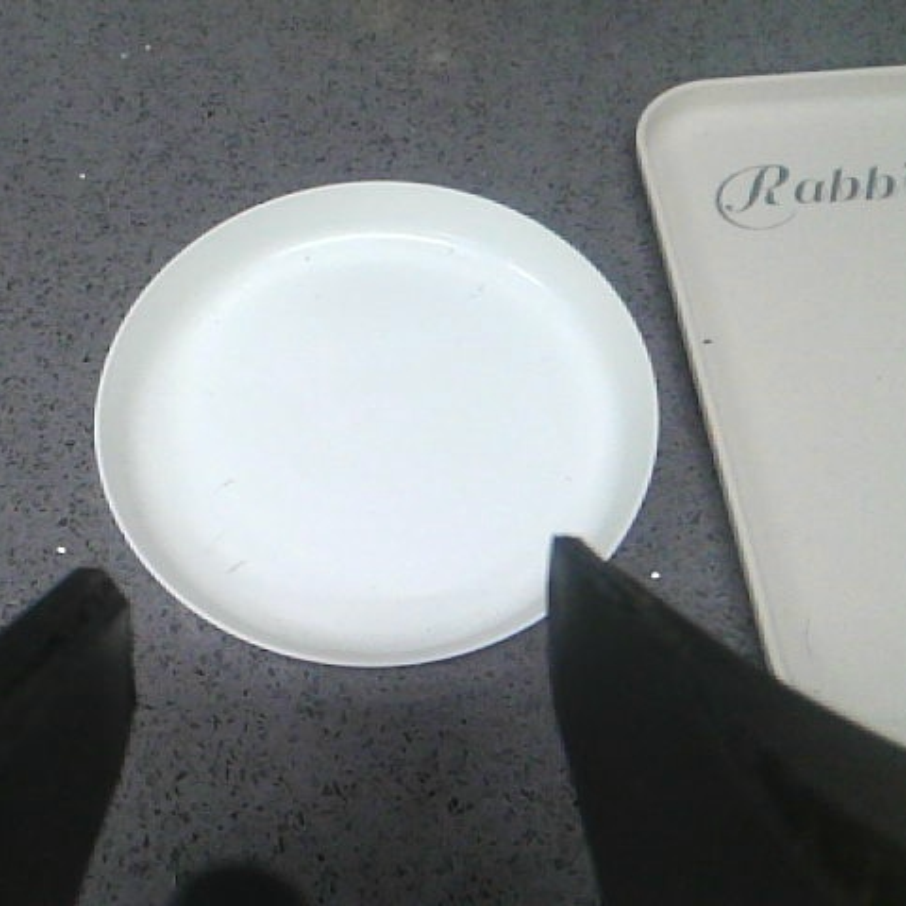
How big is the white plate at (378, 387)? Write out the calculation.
Real size ≈ 18.3 cm
Edges: (95, 424), (655, 424)
Apparent size = 655 - 95 = 560 px
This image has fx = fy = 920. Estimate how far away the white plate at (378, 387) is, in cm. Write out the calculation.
Distance = focal length × real size / apparent size = 920 × 18.3 / 560 = 30.1 cm
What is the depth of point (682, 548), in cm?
29.3
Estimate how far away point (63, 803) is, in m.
0.094
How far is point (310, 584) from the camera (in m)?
0.293
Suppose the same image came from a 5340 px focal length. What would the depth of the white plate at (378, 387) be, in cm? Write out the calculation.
Distance = focal length × real size / apparent size = 5340 × 18.3 / 560 = 174.5 cm
